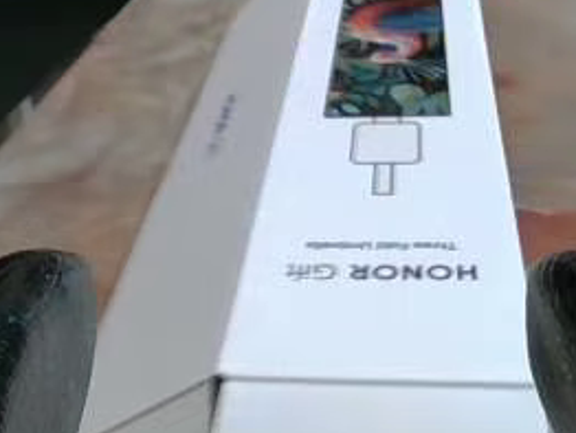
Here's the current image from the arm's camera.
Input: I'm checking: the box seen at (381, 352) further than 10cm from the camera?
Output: yep
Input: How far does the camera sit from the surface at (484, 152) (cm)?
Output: 24cm
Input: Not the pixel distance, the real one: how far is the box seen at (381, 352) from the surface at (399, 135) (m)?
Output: 0.09m
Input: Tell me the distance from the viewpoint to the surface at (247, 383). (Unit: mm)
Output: 176mm
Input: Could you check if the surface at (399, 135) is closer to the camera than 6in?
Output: nope
